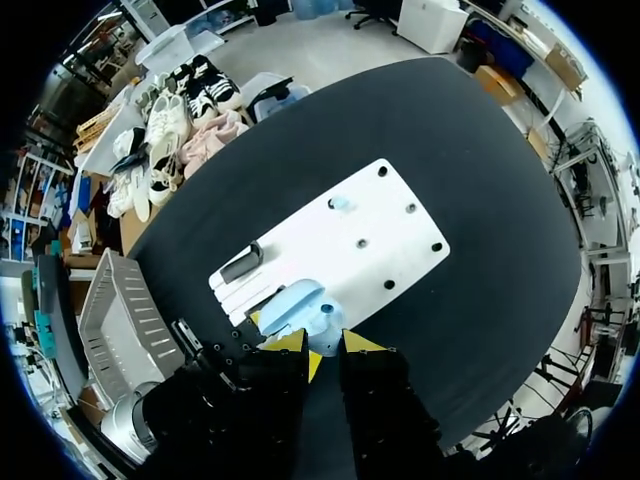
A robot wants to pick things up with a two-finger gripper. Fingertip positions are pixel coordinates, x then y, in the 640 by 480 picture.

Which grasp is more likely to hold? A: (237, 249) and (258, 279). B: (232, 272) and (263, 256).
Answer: A

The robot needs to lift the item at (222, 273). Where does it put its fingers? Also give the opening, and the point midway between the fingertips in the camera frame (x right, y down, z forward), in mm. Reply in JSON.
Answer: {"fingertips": [[239, 250], [256, 278]], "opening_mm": 43, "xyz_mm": [-96, 17, 254]}

